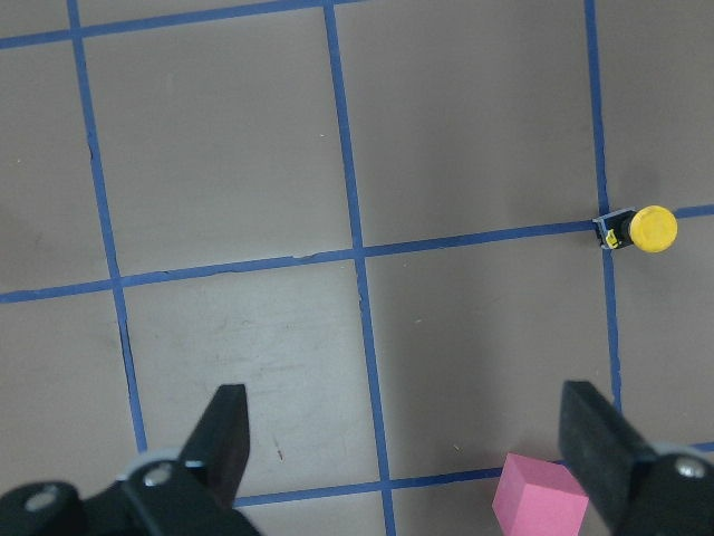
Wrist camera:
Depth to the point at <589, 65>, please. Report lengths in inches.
Approx. 19.2 inches

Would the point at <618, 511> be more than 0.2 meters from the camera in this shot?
No

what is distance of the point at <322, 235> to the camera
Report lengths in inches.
Approx. 19.9 inches

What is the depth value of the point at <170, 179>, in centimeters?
Approx. 50.0 centimeters

